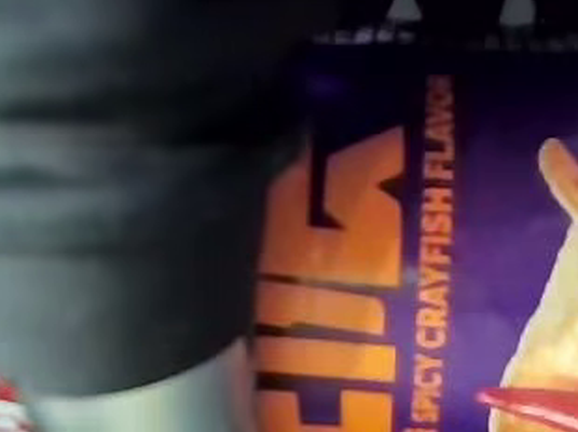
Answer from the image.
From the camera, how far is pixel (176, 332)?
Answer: approximately 60 mm
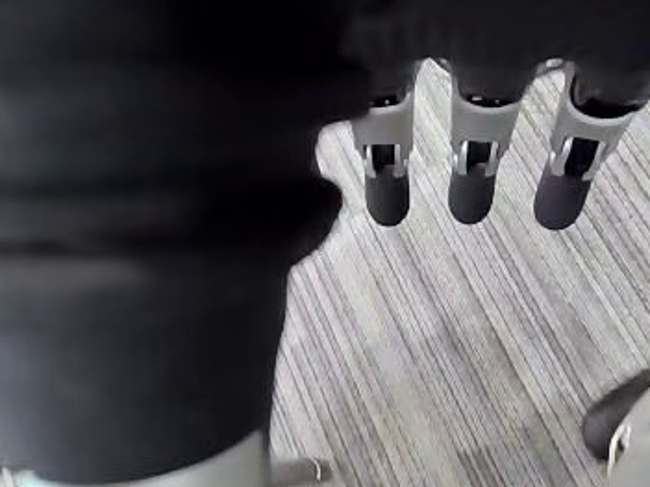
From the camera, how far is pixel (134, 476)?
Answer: approximately 64 mm
